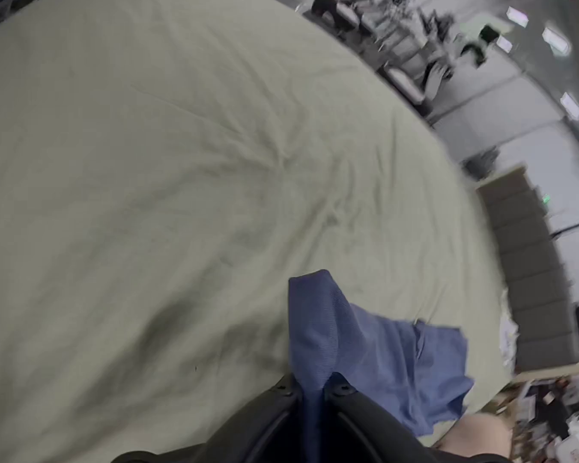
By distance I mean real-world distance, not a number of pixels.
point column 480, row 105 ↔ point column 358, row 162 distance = 3572 mm.
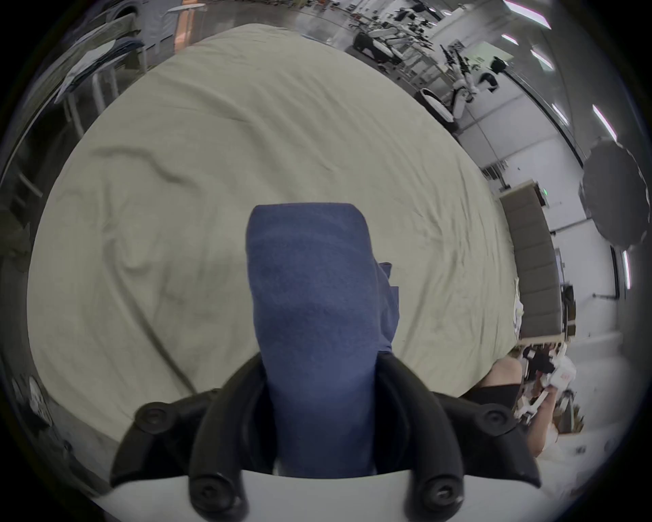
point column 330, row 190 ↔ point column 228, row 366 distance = 238 mm.
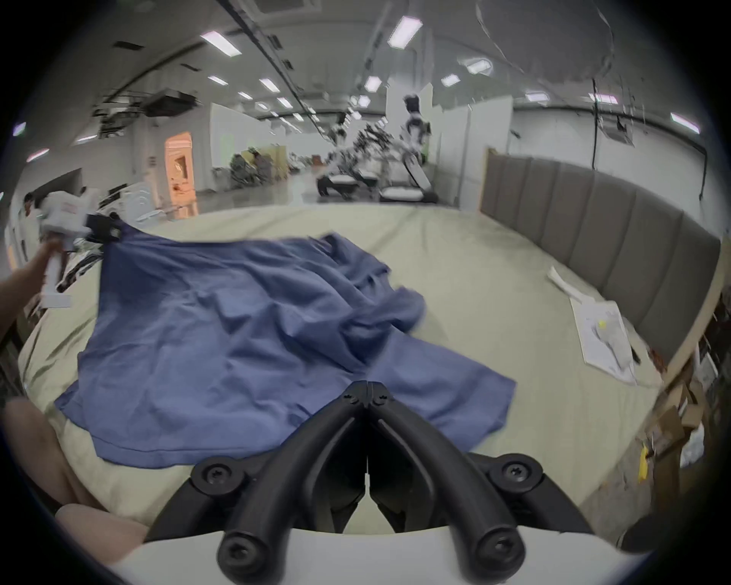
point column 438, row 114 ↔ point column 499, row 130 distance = 2142 mm.
